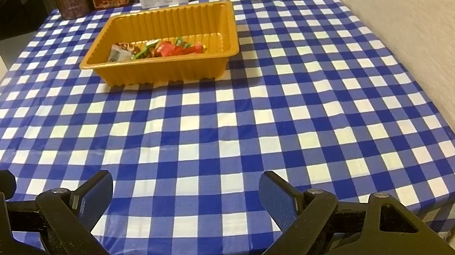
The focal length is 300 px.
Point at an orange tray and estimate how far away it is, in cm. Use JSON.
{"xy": [208, 23], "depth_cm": 63.3}
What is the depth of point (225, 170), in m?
0.38
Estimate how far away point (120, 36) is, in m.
0.66
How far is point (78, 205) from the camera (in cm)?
8.8
